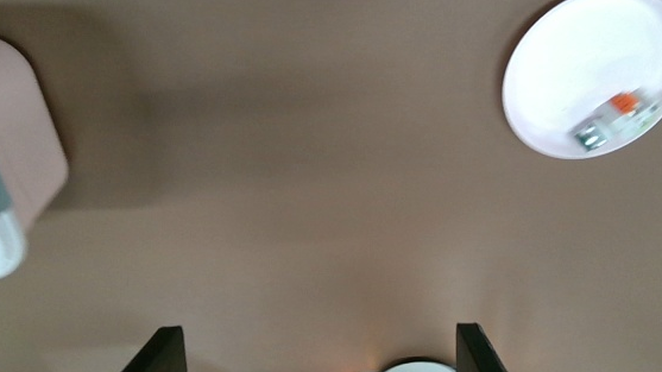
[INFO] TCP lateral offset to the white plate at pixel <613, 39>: Right 28 centimeters
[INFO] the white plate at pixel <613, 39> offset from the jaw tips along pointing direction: 32 centimeters
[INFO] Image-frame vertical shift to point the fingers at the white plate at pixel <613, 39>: Up
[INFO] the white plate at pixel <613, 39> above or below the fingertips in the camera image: Above
